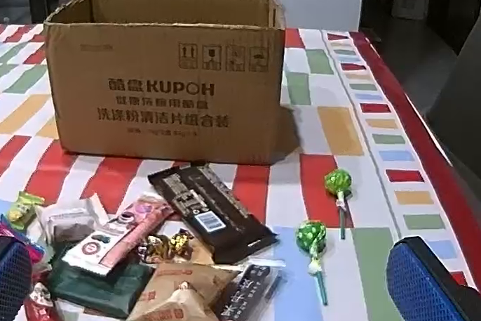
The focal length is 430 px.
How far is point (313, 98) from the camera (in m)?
0.584
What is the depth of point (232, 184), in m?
0.423
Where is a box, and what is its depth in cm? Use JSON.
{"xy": [154, 74], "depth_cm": 40.4}
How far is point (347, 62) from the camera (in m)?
0.696
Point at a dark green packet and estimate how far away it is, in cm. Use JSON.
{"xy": [111, 293], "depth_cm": 29.1}
